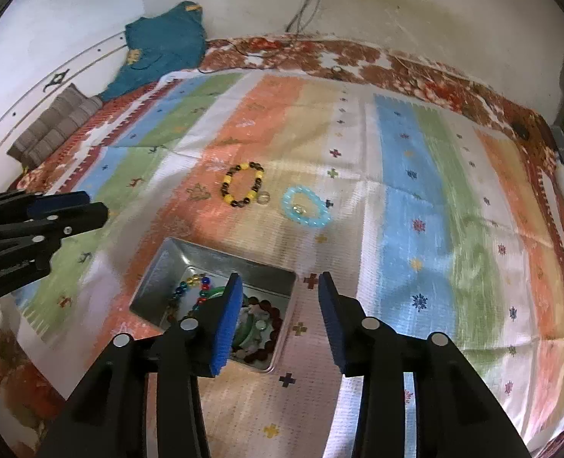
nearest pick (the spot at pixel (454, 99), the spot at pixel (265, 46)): The spot at pixel (454, 99).
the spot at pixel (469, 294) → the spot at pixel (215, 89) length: 71.7 cm.
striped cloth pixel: (418, 223)
